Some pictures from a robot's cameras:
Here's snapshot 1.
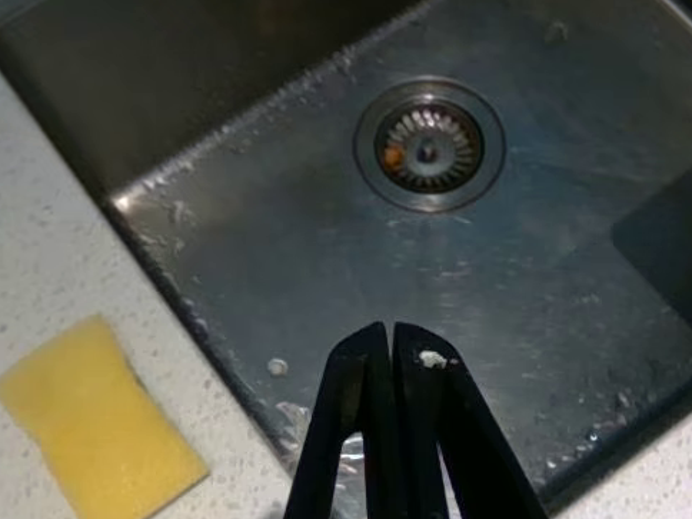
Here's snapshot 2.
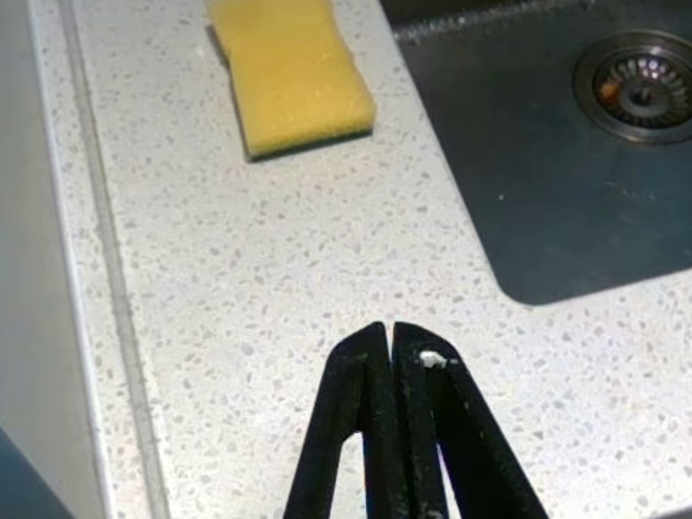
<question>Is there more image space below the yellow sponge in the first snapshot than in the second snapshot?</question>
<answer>no</answer>
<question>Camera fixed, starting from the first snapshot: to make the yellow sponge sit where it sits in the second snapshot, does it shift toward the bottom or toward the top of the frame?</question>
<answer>toward the top</answer>
